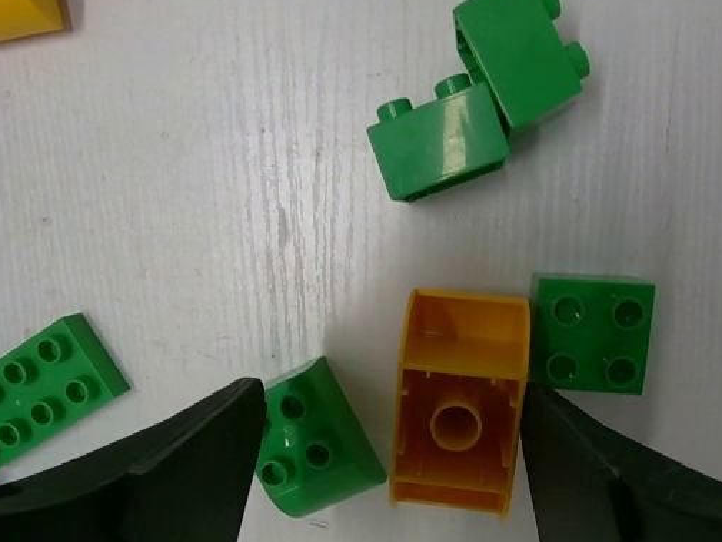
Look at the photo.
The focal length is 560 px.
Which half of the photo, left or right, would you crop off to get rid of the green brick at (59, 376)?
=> left
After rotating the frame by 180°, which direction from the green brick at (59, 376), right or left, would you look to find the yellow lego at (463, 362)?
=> left
